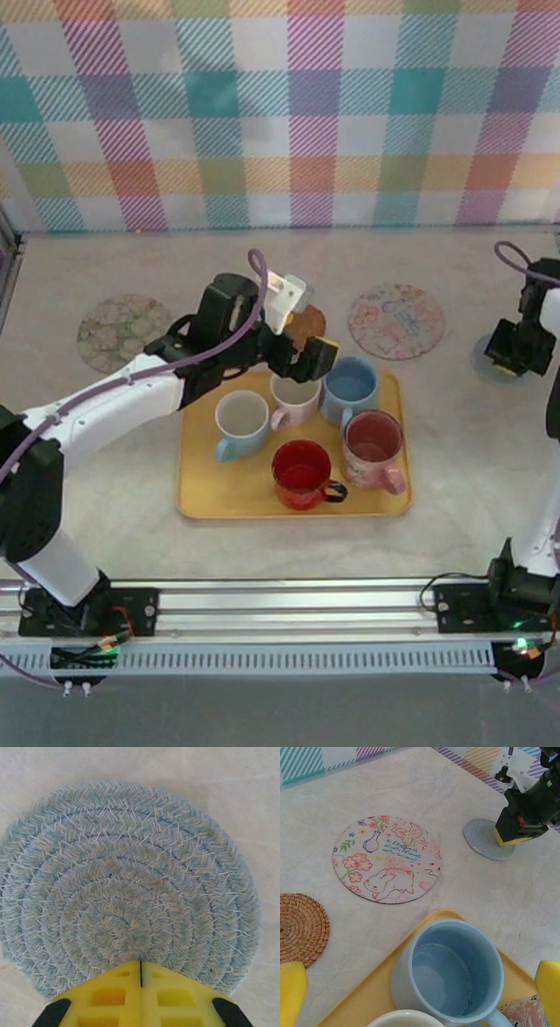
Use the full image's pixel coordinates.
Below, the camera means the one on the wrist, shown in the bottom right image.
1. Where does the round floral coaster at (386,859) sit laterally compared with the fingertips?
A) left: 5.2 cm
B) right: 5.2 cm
A
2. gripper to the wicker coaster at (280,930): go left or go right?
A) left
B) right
A
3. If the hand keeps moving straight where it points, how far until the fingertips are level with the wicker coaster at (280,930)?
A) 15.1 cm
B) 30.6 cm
A
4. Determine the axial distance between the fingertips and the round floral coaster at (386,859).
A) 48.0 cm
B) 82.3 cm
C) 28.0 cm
C
